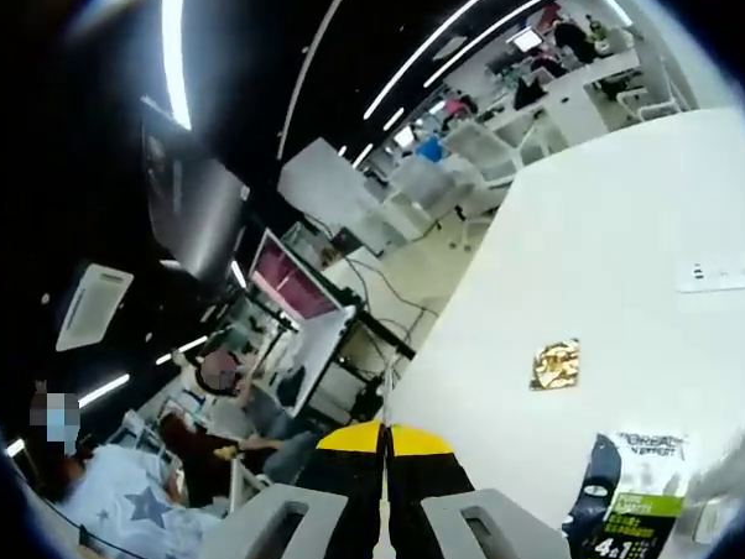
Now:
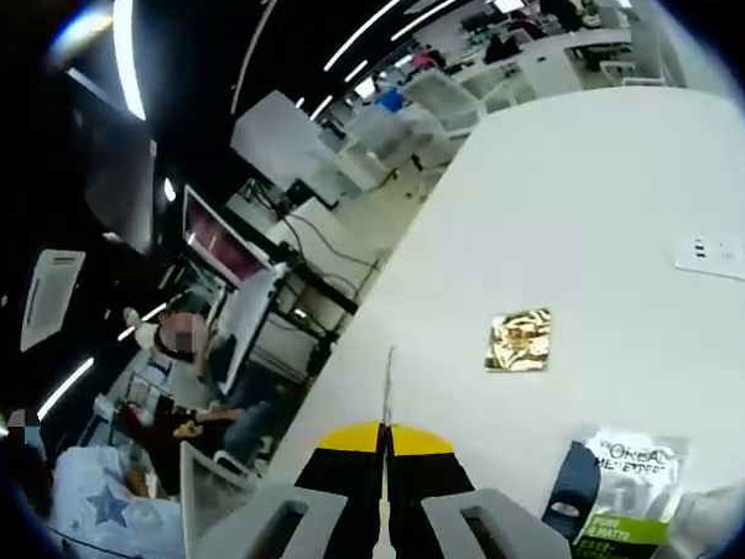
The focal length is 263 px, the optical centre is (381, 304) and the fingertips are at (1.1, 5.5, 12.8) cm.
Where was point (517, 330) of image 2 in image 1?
[554, 357]
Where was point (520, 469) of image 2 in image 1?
[558, 474]
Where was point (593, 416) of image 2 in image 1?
[616, 418]
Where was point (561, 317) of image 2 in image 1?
[587, 342]
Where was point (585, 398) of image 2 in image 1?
[608, 404]
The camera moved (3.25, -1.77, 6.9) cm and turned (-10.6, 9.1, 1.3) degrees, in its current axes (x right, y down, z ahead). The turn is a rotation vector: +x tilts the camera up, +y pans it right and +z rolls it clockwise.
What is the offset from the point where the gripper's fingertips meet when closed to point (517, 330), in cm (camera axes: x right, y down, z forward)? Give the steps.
Same point in image 1: (554, 357)
Lens distortion: too large to triangulate
Depth ~ 23.2 cm
Right of the camera ~ 13.4 cm
Down from the camera ~ 2.6 cm
From the fingertips = (right, down, depth) - fingertips = (13.4, 2.6, 23.2) - (1.1, 5.5, 12.8) = (12.3, -2.9, 10.4) cm
Between the fingers? no
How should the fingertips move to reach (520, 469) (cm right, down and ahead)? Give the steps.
Same point in image 1: (558, 474)
Lens distortion: too large to triangulate
Depth ~ 15.6 cm
Right of the camera ~ 11.1 cm
Down from the camera ~ 13.1 cm
From the fingertips = (right, down, depth) - fingertips = (11.1, 13.1, 15.6) - (1.1, 5.5, 12.8) = (10.0, 7.6, 2.8) cm
Between the fingers? no
